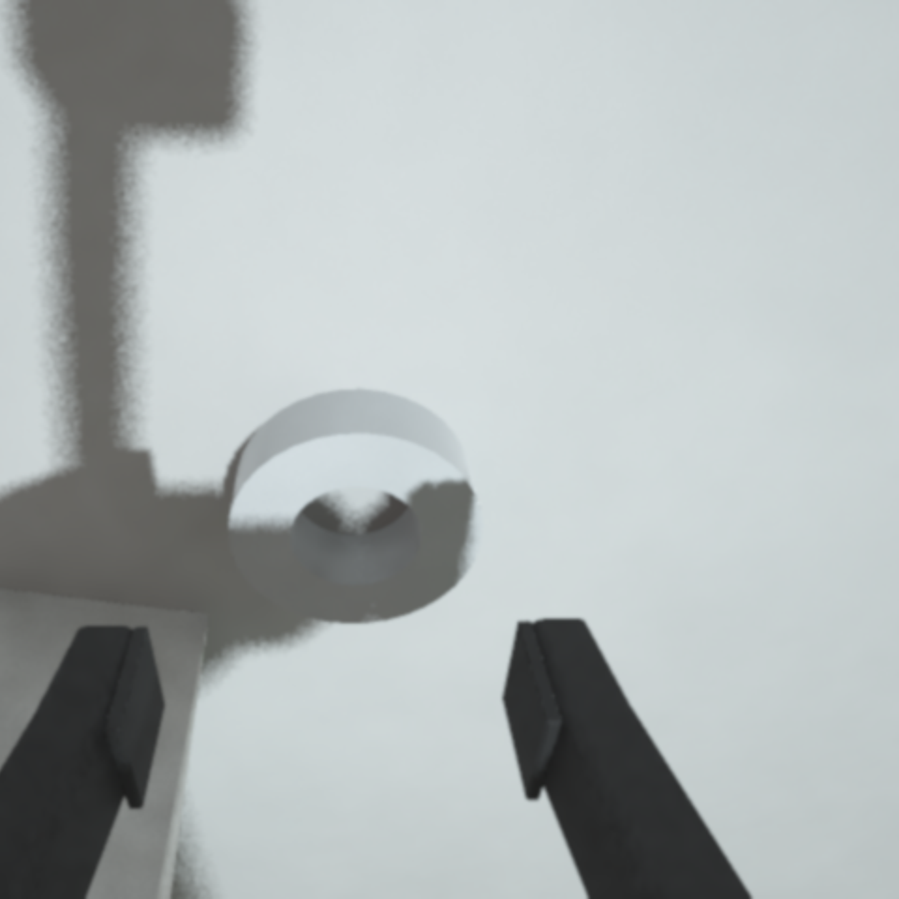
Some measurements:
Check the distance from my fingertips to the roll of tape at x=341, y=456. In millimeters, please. 51
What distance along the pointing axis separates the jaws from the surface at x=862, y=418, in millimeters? 69
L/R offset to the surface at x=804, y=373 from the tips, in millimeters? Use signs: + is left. -113
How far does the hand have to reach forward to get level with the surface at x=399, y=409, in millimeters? 63
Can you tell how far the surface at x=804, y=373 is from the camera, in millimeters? 172
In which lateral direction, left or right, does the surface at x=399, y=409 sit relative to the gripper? right
